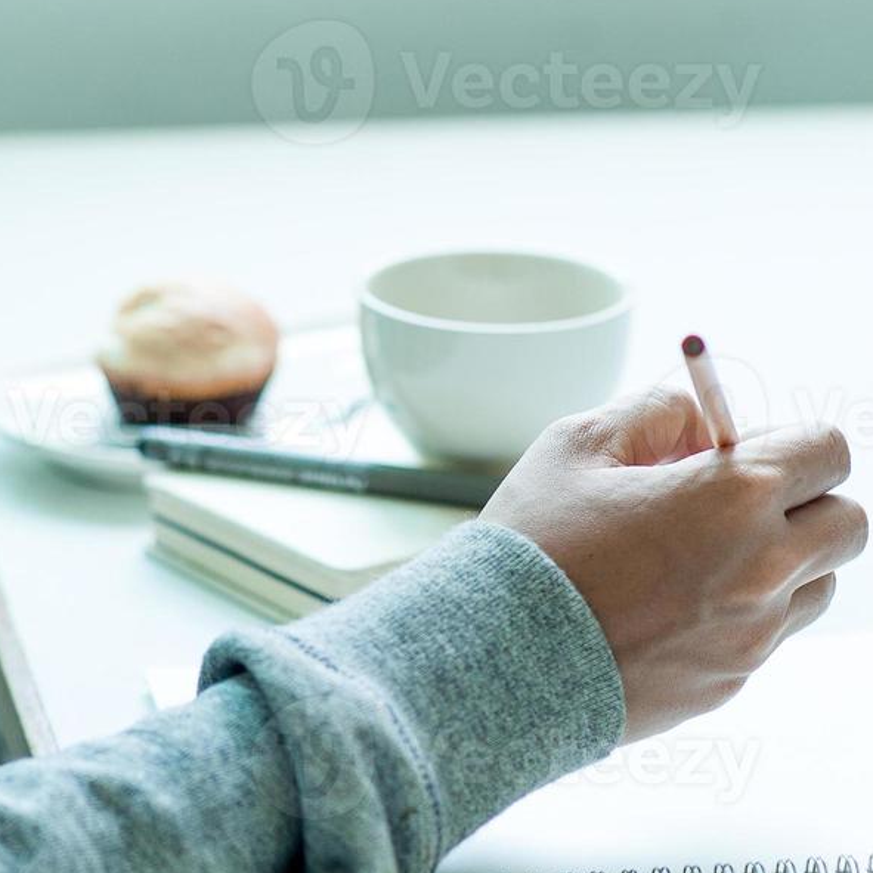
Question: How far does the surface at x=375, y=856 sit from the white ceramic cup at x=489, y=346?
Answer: My estimate is 260 mm.

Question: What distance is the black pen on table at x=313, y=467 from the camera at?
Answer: Its depth is about 1165 mm.

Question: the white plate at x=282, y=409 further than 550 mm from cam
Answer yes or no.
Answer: Yes.

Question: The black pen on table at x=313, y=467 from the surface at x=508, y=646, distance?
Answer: Around 216 mm.

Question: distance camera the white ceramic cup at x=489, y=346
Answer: The white ceramic cup at x=489, y=346 sits about 1139 mm away.

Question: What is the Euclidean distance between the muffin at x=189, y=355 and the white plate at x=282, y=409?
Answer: I get 43 mm.

